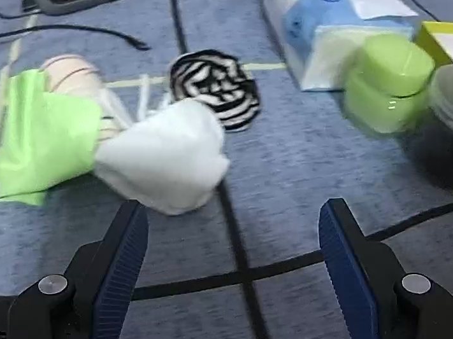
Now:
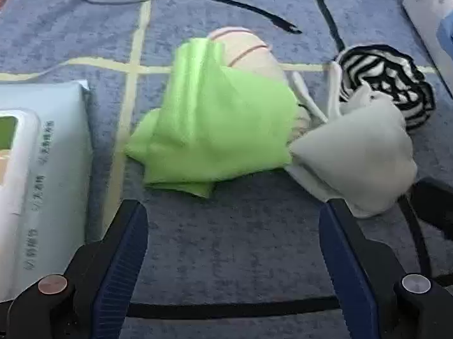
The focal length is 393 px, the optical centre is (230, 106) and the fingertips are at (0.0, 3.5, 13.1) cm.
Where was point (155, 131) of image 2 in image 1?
[1, 153]
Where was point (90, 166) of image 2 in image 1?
out of view
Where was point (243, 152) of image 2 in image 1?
[57, 163]
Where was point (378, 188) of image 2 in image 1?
[183, 186]
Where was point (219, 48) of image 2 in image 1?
[43, 76]
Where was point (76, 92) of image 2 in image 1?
out of view
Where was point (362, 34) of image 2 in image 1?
[209, 41]
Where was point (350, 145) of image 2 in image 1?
[145, 148]
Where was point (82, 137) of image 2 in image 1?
out of view
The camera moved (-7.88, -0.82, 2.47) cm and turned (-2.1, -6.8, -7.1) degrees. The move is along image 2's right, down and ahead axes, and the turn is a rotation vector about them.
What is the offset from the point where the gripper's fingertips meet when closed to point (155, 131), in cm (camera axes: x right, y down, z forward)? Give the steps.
Match in image 1: (1, 153)
Lens distortion: too large to triangulate
Depth: about 20.3 cm
Right of the camera = (x - centre x) * depth / focal length = (155 - 230) * 20.3 / 393 = -3.9 cm
Down from the camera = (y - centre y) * depth / focal length = (131 - 106) * 20.3 / 393 = 1.3 cm
Offset = (right, down, depth) - fingertips = (-3.9, 1.3, 20.3) - (0.0, 3.5, 13.1) = (-3.9, -2.2, 7.2) cm
Would the fingertips close on that exact spot? no
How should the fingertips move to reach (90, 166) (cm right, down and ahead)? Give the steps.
Match in image 1: out of view, so can't triangulate
Depth: about 19.0 cm
Right of the camera: about -7.2 cm
Down from the camera: about 3.1 cm
Offset = (right, down, depth) - fingertips = (-7.2, 3.1, 19.0) - (0.0, 3.5, 13.1) = (-7.2, -0.4, 5.9) cm
Would the fingertips close on that exact spot? no
